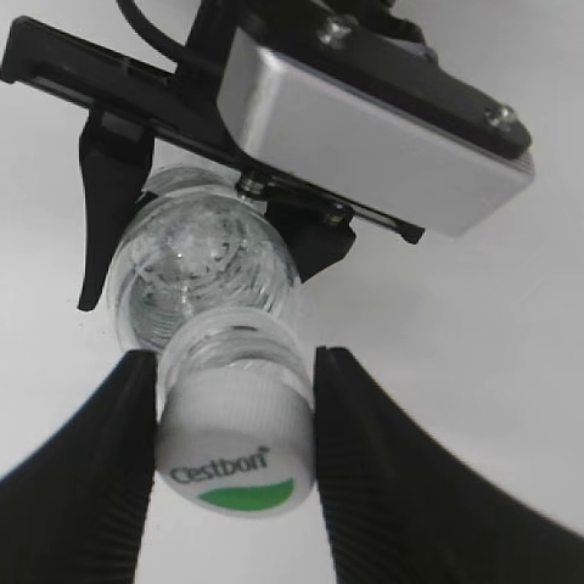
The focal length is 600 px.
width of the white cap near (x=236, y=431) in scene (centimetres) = 2.8
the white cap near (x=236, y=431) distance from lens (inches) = 4.0
